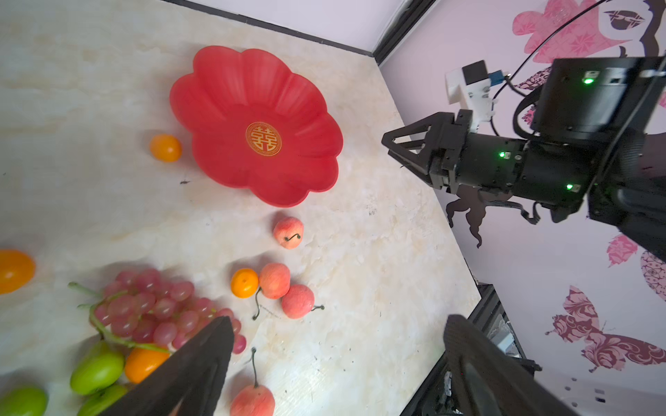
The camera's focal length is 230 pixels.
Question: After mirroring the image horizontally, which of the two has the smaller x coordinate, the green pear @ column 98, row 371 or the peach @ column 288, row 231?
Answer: the peach

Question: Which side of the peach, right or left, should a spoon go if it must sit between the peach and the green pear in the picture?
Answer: left

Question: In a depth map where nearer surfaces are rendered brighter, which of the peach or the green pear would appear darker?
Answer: the peach

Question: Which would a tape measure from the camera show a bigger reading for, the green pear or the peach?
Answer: the peach

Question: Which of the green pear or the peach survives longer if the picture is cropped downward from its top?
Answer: the green pear

